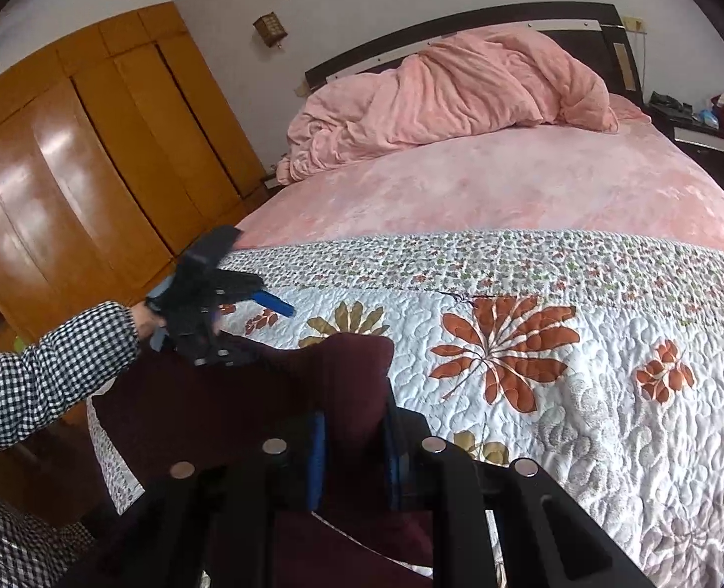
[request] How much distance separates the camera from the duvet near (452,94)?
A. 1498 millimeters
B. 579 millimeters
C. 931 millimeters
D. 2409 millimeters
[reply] C
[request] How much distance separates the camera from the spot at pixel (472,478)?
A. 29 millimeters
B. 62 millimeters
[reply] B
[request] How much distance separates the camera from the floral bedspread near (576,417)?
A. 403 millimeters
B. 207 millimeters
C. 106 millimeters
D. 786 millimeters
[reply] B
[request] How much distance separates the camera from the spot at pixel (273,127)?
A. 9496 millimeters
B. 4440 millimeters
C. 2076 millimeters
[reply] C
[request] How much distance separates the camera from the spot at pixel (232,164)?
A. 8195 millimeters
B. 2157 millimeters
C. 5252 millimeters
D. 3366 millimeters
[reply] B
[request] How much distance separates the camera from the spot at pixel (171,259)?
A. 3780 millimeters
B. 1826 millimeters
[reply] B
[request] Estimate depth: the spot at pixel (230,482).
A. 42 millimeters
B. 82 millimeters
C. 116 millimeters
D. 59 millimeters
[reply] D
